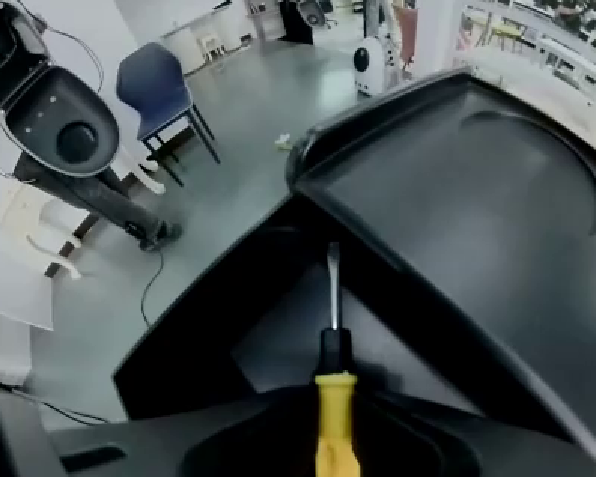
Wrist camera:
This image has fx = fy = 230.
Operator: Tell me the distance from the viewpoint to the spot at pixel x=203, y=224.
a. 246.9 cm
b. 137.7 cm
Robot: b.
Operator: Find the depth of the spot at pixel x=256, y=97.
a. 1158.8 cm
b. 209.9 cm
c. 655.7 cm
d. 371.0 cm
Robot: b.
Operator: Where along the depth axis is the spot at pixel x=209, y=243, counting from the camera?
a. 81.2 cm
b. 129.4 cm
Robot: b.
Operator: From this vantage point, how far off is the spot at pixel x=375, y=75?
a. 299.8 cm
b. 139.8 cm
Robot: b.
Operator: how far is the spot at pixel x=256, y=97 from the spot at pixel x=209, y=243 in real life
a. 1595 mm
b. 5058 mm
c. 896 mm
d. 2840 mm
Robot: a.
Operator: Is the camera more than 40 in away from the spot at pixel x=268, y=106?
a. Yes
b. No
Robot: a.
